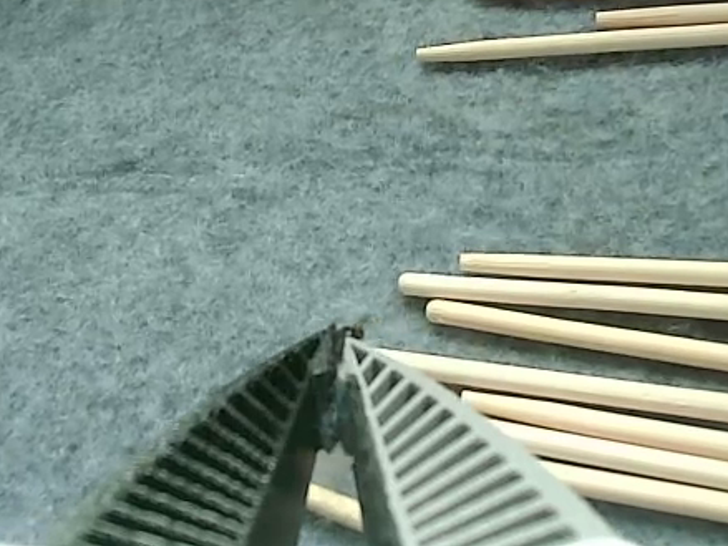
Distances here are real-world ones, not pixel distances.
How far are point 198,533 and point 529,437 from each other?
0.095 metres

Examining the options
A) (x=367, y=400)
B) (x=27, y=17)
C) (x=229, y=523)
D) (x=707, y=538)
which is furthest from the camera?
(x=27, y=17)

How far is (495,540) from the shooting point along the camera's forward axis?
0.278 feet

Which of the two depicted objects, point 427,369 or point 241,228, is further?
point 241,228

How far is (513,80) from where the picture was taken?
0.676 ft

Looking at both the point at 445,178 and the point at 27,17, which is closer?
the point at 445,178

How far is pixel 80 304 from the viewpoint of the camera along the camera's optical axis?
0.211 meters

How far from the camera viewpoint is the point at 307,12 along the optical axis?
23.6 cm

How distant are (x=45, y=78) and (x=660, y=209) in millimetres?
201

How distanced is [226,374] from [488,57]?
0.370 feet

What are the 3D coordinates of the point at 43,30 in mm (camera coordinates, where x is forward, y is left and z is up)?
(265, 115, 87)

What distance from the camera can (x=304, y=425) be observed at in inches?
4.54

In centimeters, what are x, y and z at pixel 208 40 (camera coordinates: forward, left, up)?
(24.2, 5.1, 7.6)

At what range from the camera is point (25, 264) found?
8.73 inches

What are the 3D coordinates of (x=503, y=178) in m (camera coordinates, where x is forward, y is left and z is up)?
(0.194, -0.036, 0.025)

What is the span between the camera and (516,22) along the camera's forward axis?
21.4 centimetres

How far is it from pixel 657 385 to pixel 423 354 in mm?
52

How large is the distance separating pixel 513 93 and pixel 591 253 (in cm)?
5.2

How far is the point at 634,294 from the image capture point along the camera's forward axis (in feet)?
0.555

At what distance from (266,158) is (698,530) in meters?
0.142

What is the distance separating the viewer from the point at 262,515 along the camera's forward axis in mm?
93

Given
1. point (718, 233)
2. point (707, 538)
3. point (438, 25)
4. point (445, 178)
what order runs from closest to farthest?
point (707, 538) → point (718, 233) → point (445, 178) → point (438, 25)
